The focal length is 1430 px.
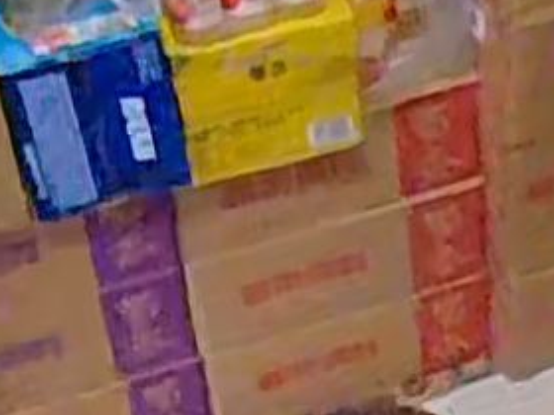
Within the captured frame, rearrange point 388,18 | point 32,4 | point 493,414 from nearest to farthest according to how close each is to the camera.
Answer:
1. point 32,4
2. point 388,18
3. point 493,414

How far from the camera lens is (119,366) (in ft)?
5.686

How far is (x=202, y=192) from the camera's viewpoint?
1.585 m

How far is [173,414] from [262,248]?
10.23 inches

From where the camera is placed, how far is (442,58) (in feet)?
5.147

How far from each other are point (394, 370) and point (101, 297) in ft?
1.329

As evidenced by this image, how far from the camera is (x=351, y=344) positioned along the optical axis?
1.796 metres

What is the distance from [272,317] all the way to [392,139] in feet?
0.926

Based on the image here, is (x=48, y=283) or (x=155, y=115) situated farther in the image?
(x=48, y=283)

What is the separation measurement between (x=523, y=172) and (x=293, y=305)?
1.038 ft

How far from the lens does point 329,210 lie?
1.663 metres

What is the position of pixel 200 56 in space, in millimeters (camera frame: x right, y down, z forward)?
(-76, -151, 1425)

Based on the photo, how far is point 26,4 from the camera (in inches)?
54.52

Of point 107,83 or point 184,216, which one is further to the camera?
point 184,216

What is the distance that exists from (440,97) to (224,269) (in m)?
0.322

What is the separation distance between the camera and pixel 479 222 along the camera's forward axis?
5.650 ft

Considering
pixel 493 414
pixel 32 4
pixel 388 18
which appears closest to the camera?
pixel 32 4

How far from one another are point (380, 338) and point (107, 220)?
419mm

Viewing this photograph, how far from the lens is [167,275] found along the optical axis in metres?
1.650

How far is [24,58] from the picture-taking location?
139.1 centimetres

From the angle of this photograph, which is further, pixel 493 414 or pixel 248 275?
pixel 493 414

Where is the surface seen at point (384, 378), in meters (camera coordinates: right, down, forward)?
(0.136, 0.216, 1.833)

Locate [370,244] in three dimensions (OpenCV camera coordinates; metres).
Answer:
(0.112, 0.043, 1.717)
